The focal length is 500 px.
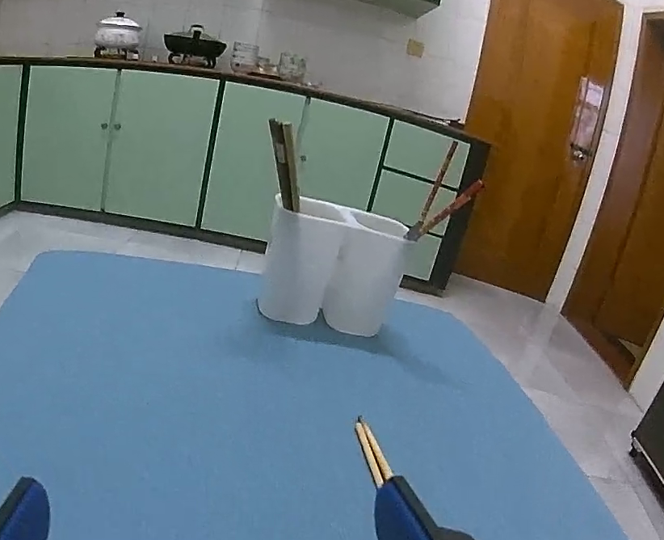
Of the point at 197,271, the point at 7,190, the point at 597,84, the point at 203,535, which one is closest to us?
the point at 203,535

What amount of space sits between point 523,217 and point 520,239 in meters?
0.141

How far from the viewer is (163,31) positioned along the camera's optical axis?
2.374m

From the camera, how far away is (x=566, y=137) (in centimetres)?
271.1

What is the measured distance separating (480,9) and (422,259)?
149.5 centimetres

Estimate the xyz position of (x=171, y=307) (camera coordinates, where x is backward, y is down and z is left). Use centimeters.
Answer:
(-49.1, 3.7, 16.4)

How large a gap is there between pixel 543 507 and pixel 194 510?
0.293m

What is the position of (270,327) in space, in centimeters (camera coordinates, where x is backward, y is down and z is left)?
(-50.8, 6.0, 6.4)

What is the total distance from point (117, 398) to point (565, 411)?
5.870ft

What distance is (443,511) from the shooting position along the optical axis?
327 millimetres

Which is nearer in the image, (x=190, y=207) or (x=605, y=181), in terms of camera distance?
(x=190, y=207)

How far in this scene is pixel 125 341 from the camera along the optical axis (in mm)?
409

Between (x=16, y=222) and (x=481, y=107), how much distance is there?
2.478 m

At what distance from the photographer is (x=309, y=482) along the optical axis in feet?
1.039

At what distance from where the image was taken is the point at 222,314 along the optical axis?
50.9cm

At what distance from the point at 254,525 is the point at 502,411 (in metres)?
0.323

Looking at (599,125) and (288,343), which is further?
(599,125)

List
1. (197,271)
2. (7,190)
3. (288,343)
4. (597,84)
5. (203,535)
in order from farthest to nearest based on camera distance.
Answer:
(597,84), (7,190), (197,271), (288,343), (203,535)

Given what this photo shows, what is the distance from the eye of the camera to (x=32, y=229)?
75.26 inches

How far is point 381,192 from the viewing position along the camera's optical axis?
2226 millimetres

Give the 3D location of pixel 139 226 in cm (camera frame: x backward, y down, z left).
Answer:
(-220.6, -22.1, 88.8)

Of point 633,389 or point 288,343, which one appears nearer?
point 288,343

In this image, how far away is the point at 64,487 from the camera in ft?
0.794
